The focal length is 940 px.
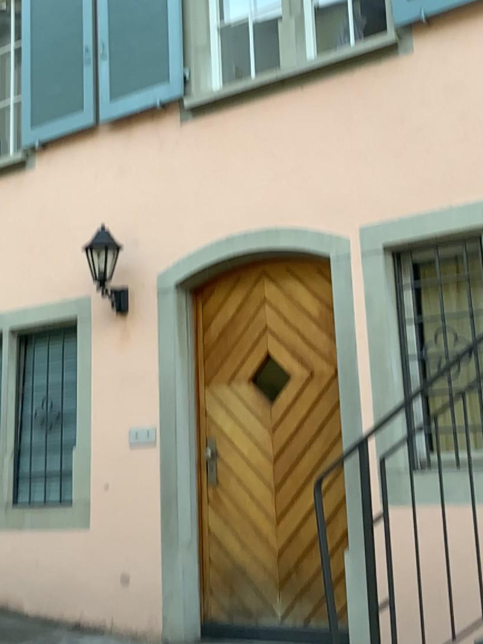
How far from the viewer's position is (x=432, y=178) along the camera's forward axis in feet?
15.3

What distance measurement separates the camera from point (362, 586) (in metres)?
3.49

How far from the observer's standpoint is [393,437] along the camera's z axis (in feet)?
15.3

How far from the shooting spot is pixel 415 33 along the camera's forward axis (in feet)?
15.5

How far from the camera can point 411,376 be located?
4765mm

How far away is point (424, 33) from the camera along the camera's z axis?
4717mm

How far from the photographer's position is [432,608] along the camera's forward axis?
14.5ft

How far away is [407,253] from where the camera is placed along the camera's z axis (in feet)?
15.9
